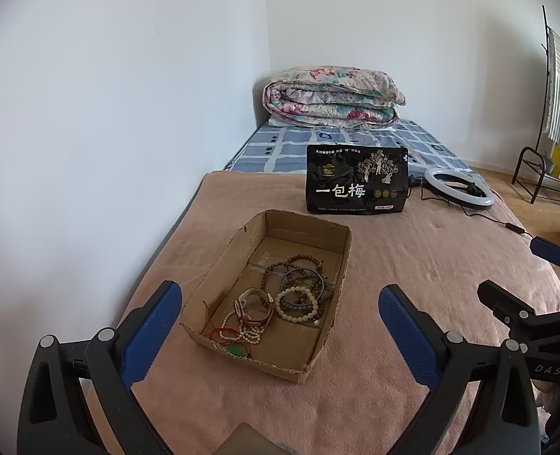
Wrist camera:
Which is further into the scene, the surface at x=315, y=105 or the surface at x=354, y=229? The surface at x=315, y=105
Find the depth of the surface at x=456, y=160. 85.9cm
Find the distance between the surface at x=338, y=106 and the camera. 110.6cm
Along the viewing direction, how far away is the surface at x=431, y=184? 59.4cm
which is deeper the surface at x=327, y=165 or the surface at x=405, y=51 The surface at x=405, y=51
